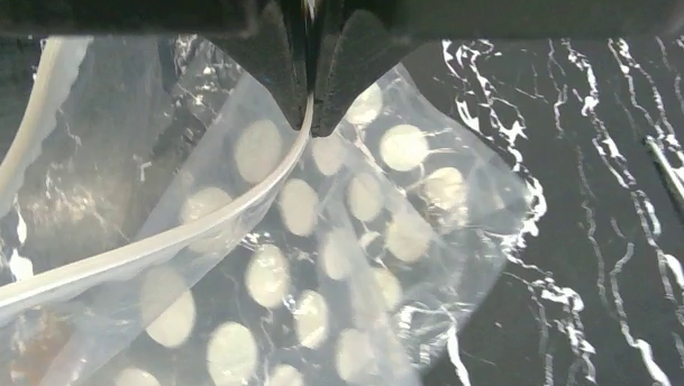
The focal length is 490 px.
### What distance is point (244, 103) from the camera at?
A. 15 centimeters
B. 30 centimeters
B. 30 centimeters

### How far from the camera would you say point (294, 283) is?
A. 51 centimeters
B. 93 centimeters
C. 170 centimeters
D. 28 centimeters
D. 28 centimeters

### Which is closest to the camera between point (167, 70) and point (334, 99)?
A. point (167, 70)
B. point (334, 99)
B. point (334, 99)

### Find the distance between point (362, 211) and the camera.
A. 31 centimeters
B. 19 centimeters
A. 31 centimeters

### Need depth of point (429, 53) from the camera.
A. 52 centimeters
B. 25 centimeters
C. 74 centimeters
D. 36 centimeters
D. 36 centimeters

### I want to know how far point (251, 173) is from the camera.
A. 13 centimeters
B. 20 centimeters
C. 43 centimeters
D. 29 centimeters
D. 29 centimeters

